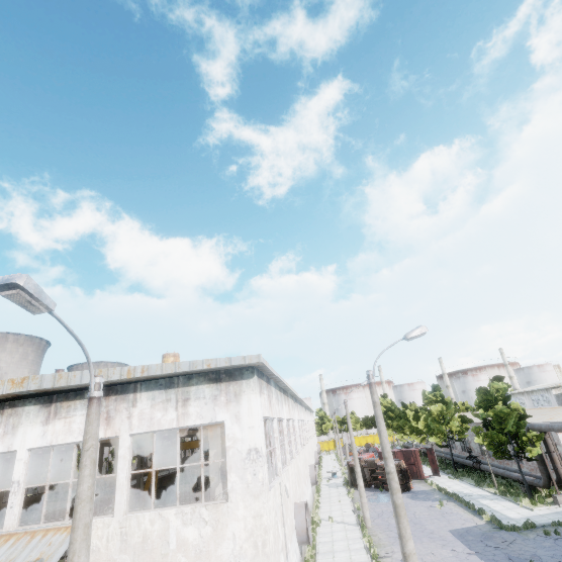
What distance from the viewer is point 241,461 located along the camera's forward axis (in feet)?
37.7

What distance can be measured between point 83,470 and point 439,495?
109ft

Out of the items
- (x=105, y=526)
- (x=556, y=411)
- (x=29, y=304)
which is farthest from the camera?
(x=556, y=411)

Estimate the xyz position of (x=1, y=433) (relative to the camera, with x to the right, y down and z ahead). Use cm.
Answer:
(-1107, 613, 1303)

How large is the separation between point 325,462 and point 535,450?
1891 inches

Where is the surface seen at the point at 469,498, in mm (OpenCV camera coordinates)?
(15988, 18622, 26355)

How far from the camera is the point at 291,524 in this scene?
52.1 feet

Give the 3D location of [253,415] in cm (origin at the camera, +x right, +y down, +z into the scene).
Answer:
(-103, 516, 1207)

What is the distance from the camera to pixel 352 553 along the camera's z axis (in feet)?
62.5

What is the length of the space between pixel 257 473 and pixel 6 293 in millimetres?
9613

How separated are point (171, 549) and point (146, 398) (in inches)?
201

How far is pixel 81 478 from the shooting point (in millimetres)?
6035

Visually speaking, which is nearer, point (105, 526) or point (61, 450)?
point (105, 526)

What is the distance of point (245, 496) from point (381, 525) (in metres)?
18.4

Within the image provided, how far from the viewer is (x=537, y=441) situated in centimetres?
2290

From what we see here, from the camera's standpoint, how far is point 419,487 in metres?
32.5

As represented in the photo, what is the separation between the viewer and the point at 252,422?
1199 cm

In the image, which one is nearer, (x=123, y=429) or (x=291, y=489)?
(x=123, y=429)

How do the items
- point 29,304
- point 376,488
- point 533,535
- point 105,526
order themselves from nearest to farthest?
point 29,304 → point 105,526 → point 533,535 → point 376,488

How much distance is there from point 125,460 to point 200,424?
299 centimetres

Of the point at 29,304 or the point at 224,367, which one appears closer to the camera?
the point at 29,304

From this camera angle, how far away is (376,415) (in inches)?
428

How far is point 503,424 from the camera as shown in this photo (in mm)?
24346
